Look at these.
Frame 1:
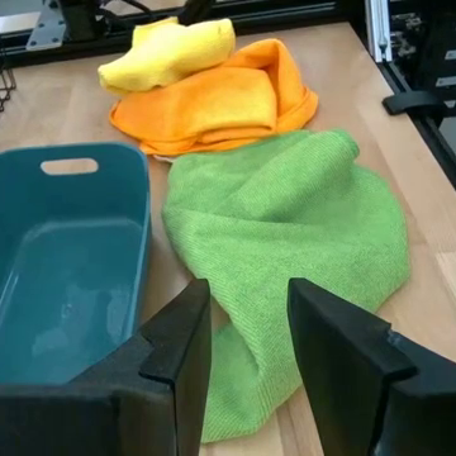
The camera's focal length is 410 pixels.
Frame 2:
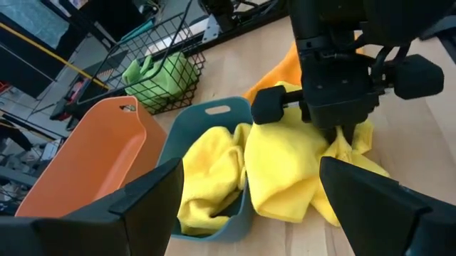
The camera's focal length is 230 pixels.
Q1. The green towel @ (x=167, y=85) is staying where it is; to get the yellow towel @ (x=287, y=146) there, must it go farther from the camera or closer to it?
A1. farther

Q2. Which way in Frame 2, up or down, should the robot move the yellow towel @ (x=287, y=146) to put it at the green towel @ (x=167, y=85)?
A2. up

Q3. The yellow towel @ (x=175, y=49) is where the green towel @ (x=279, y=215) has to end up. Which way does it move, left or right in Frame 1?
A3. left

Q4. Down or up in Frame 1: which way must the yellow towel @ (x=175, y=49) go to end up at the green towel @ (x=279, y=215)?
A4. down

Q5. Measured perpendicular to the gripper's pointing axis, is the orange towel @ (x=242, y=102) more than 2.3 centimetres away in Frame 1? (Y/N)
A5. Y

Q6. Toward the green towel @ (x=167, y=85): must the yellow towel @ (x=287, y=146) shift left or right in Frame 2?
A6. left

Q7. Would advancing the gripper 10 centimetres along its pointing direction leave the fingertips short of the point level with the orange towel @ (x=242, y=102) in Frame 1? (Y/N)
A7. Y

